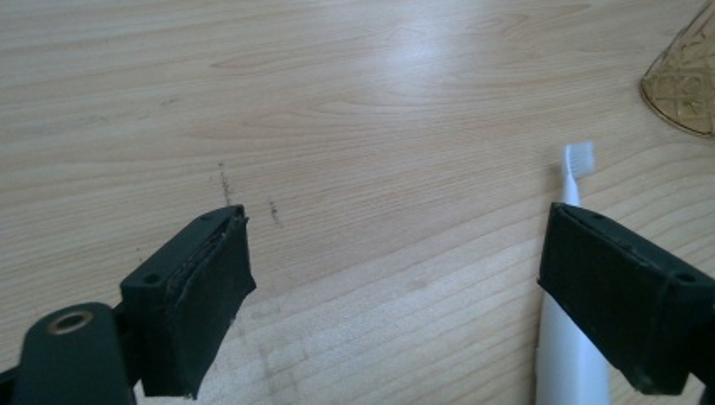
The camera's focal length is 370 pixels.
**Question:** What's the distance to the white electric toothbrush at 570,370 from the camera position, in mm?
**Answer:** 139

